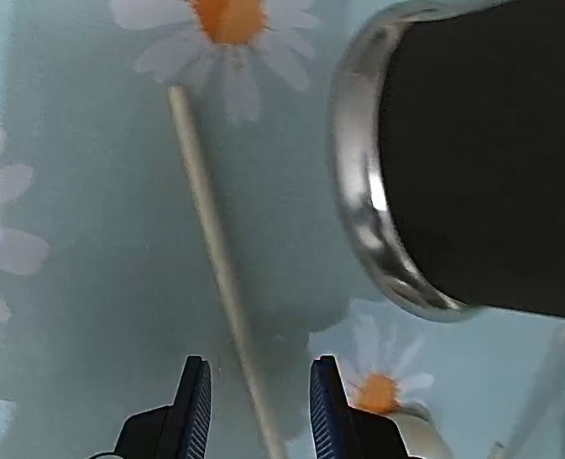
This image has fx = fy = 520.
Out of the spot at (129, 91) and the spot at (386, 32), which one is the farther away?
Answer:
The spot at (386, 32)
Roughly how much farther back than the spot at (20, 13) is the spot at (499, 281)?
Answer:
2.8 centimeters
From the camera, how far is the spot at (332, 189)?
Answer:
15.8 centimeters
how about the spot at (223, 103), is it farther than 10 centimeters from the camera
(Y/N)
Answer:
Y
Compute the norm of the vector from the spot at (20, 13) to the spot at (129, 91).
Answer:
3.6 centimeters
Is distance camera to the spot at (532, 299) smaller than 19 centimeters? (Y/N)
Answer:
Y
What's the straight distance from the spot at (332, 189) over to the spot at (532, 299)?
Answer:
6.8 centimeters
